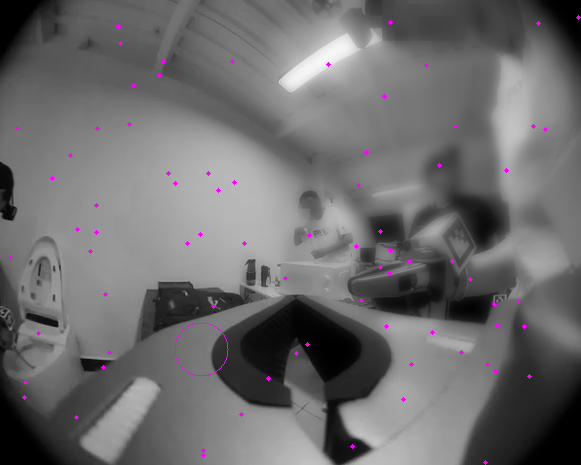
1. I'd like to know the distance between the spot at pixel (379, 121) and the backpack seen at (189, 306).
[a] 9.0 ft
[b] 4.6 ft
a
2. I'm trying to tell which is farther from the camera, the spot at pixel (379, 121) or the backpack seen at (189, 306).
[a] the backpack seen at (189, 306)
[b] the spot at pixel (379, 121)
b
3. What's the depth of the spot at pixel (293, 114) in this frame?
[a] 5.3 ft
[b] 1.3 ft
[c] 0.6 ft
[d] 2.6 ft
a
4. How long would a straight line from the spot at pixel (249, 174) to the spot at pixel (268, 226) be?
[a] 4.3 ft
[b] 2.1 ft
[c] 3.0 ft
b
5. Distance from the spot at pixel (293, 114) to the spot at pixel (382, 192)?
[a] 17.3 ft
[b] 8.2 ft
b
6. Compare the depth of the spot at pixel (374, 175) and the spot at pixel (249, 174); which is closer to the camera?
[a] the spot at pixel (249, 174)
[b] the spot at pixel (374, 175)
a
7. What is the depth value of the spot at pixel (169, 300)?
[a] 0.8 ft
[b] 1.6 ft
b
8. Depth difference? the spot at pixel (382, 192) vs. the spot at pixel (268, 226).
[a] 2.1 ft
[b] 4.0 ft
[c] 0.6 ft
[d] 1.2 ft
b
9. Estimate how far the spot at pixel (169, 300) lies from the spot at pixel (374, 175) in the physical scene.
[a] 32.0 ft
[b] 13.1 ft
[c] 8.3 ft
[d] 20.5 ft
b
